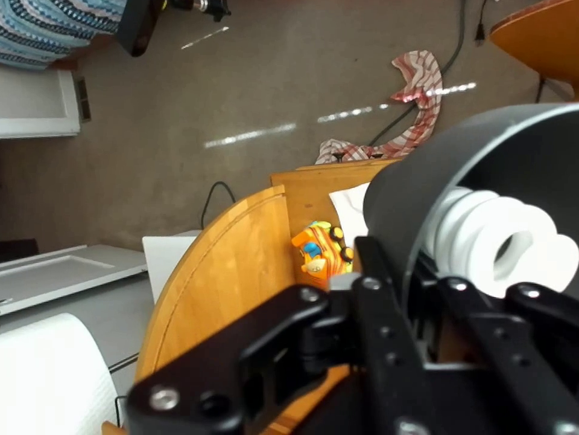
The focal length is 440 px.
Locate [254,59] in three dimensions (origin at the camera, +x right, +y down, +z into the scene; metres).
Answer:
(-0.154, -0.693, 1.949)

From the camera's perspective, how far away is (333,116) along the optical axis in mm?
1730

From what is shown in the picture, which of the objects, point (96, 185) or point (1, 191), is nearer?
point (96, 185)

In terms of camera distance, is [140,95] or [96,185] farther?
[96,185]

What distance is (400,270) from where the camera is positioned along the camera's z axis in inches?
5.55

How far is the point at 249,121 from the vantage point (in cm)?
202.8

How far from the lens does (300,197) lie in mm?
883

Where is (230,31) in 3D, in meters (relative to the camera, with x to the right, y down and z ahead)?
(-0.265, -0.843, 2.013)

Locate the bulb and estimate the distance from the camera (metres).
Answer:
(537, 266), 0.177 metres

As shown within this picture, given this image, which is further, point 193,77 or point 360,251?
point 193,77

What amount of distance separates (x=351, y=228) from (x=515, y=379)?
727mm

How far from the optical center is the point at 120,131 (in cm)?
274.5

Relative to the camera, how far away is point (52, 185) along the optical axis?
3489mm

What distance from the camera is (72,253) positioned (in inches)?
114.05

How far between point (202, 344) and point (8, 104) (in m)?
3.220

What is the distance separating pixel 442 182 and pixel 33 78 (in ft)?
10.769

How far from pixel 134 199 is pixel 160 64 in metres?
0.852

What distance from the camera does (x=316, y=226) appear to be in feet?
2.706
